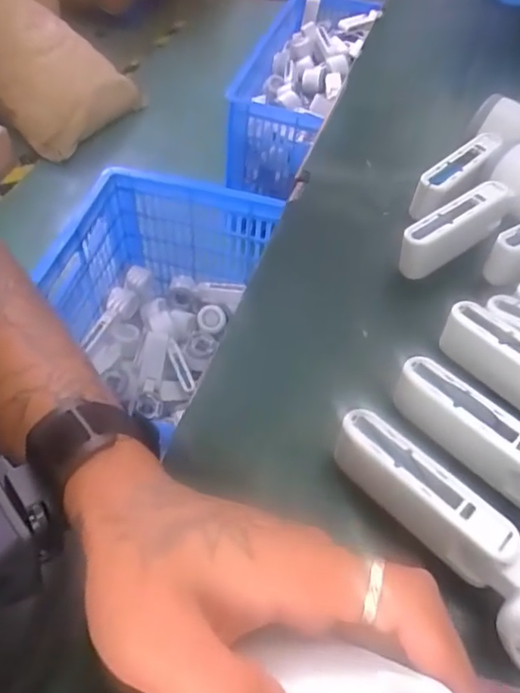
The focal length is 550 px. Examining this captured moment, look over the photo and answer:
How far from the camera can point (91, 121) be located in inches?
59.05

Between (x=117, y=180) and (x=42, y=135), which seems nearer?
(x=117, y=180)

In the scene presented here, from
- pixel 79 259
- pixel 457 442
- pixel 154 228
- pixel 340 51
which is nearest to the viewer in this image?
pixel 457 442

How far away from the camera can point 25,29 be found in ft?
4.482

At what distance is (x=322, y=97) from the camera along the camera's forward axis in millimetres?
1113

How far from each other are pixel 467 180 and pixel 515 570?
11.27 inches

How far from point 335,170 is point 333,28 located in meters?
0.979

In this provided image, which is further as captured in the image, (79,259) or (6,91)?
(6,91)

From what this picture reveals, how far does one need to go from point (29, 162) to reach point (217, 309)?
83.9 cm

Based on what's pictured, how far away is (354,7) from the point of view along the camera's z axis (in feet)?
4.068

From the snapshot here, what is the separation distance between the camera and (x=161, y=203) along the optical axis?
38.33 inches

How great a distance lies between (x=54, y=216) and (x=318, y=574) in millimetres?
1519

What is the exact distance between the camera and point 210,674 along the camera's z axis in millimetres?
178

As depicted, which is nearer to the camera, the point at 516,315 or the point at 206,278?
the point at 516,315

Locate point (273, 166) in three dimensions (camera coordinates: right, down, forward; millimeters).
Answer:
(31, -415, 1216)

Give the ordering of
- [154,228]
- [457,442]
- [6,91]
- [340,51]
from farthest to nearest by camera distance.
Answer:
1. [6,91]
2. [340,51]
3. [154,228]
4. [457,442]

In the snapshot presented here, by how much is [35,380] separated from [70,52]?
4.683 feet

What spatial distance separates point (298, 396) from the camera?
0.373m

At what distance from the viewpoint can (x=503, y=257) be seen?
39.6 centimetres

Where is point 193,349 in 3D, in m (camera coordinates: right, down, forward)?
(-0.126, 0.003, 1.041)

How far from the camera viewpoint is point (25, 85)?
1.415m

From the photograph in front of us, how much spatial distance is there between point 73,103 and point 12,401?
140.7cm

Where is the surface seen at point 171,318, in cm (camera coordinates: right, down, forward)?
(-17.2, -5.7, 106.1)
